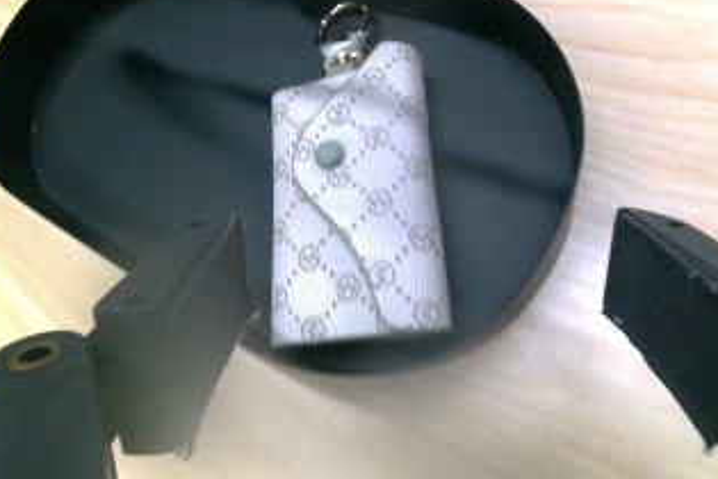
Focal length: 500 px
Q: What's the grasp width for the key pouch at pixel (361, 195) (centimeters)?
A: I'd put it at 6.0 cm.
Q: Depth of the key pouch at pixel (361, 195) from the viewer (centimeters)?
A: 16.6 cm, roughly.
